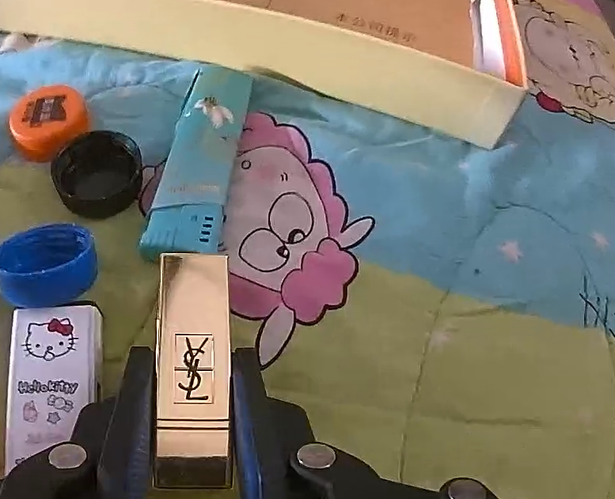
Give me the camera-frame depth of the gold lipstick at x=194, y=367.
4.3 inches
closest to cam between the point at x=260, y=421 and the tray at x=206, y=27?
The point at x=260, y=421
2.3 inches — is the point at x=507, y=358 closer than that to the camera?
No
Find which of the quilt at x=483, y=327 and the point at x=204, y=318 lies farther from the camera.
The quilt at x=483, y=327
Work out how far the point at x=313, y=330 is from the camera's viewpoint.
5.5 inches
